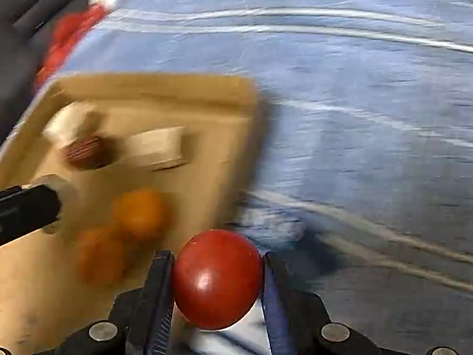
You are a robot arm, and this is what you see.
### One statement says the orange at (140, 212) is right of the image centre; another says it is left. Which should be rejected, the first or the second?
the first

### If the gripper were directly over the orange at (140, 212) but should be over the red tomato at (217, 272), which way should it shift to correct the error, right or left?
right

